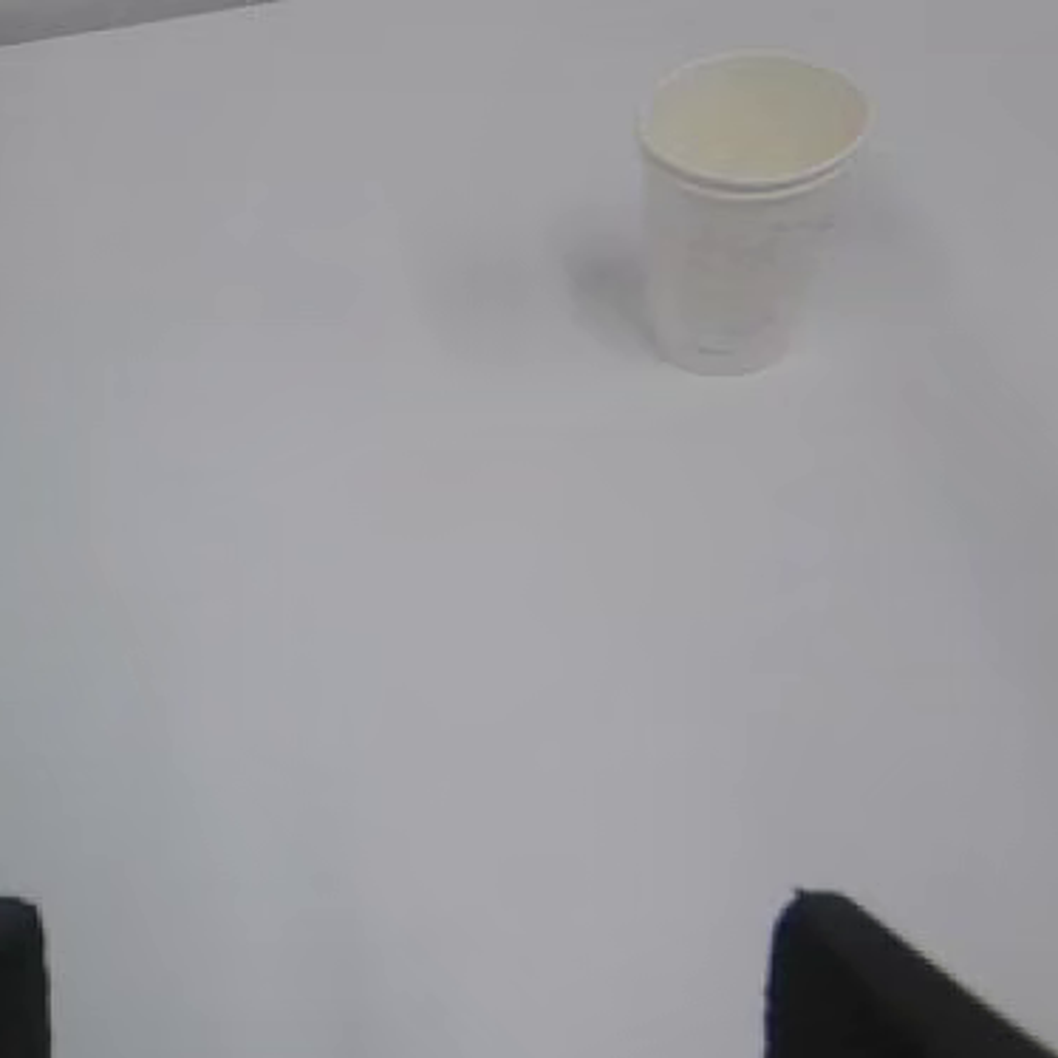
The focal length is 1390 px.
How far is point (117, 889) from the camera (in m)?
0.40
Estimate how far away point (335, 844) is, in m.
0.40
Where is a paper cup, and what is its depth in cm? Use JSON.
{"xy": [751, 140], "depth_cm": 48.2}
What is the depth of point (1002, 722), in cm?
40.9
